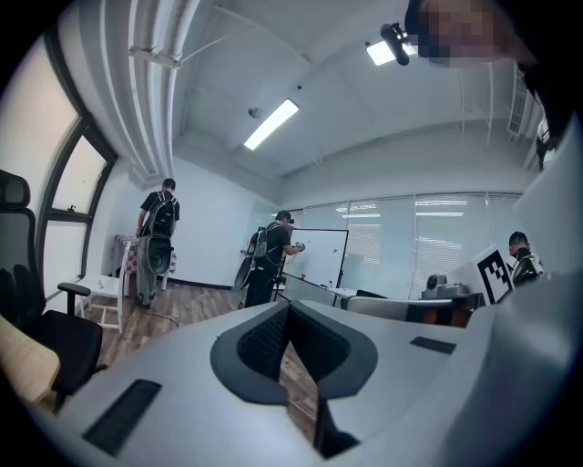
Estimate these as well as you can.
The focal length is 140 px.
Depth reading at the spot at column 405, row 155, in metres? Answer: 1.69m.
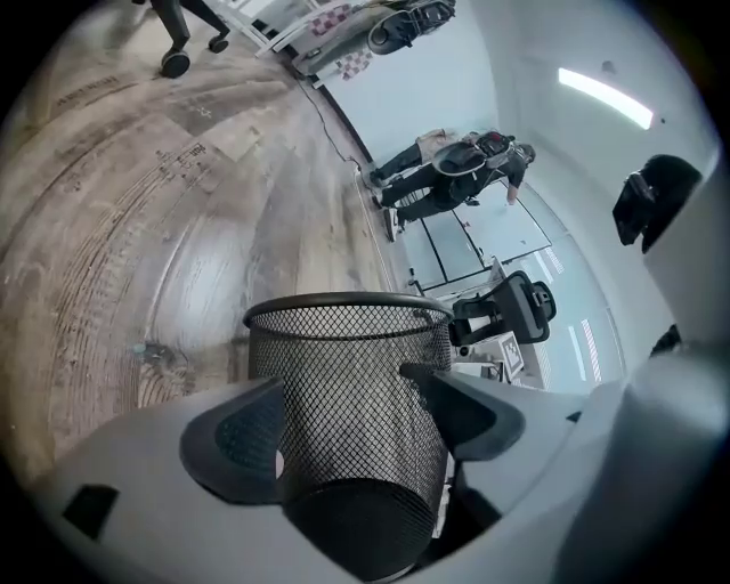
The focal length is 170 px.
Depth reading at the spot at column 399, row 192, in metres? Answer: 1.37m.
